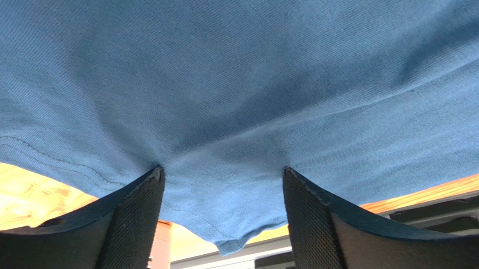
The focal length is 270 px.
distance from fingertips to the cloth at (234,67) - 69 millimeters.
